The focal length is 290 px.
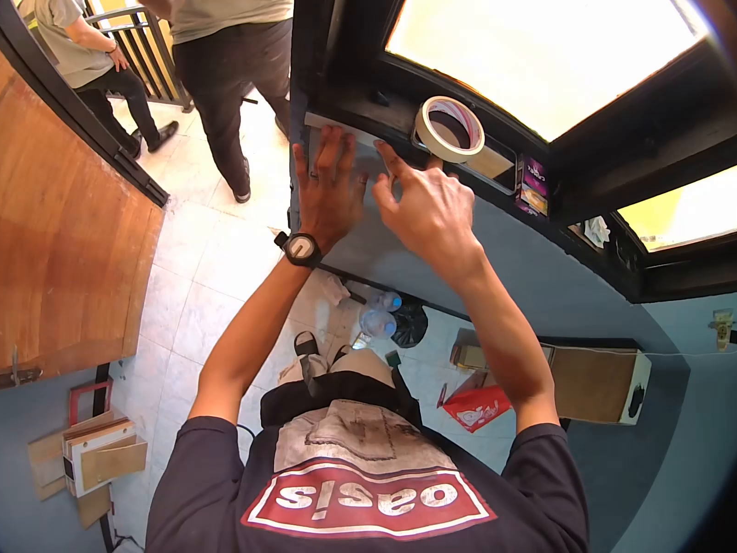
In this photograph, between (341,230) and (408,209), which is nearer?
(408,209)

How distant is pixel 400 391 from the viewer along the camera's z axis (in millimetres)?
589

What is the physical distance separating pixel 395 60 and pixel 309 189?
0.22 m

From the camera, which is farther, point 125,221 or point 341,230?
point 125,221

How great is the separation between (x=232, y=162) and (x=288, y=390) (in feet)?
3.34

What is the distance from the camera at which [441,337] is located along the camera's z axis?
1509mm

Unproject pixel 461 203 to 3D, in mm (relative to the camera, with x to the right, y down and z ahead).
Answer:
(100, -76, 285)

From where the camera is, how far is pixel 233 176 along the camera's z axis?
116.0 centimetres

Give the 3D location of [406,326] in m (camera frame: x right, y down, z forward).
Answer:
(0.193, 0.251, 1.406)

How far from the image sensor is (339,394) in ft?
1.61

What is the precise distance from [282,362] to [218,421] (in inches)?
43.97

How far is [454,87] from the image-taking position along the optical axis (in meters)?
0.31

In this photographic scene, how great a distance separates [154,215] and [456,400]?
186.1 centimetres

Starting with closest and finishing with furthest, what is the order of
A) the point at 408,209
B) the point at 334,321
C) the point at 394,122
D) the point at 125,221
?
the point at 408,209
the point at 394,122
the point at 125,221
the point at 334,321

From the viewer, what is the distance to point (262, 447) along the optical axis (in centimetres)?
29.8

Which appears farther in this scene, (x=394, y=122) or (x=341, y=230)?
(x=341, y=230)

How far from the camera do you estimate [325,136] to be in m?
0.34

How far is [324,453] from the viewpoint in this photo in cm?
25.0

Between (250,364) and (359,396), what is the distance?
0.783 ft

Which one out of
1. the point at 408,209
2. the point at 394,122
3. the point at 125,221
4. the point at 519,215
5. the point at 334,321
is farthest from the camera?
the point at 334,321

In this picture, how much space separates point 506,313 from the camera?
0.29 m

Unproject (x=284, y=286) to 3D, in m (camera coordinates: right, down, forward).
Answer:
(-0.116, 0.015, 0.385)

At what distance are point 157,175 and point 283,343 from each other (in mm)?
1266
